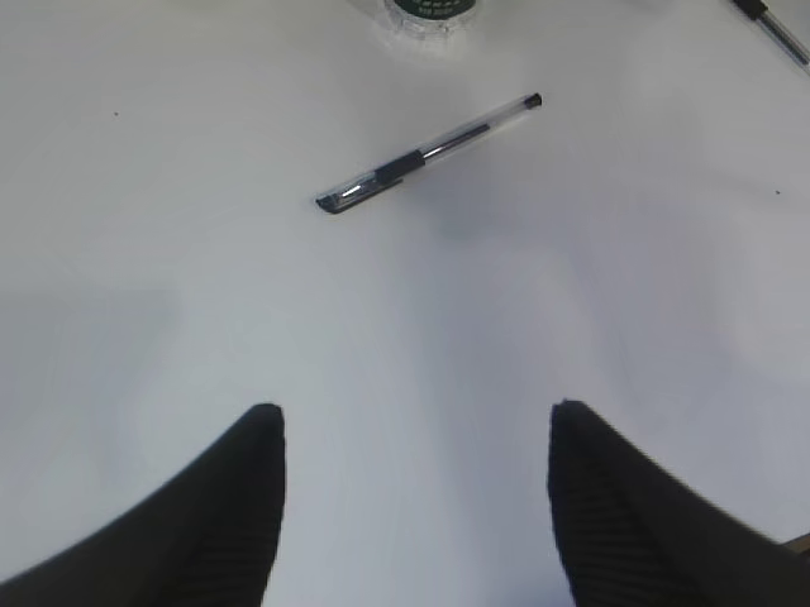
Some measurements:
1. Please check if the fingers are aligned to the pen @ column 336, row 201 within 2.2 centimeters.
no
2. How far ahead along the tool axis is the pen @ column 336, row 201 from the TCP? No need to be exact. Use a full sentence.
In the pointing direction, the distance still to close between the jaws and the pen @ column 336, row 201 is 25 centimeters.
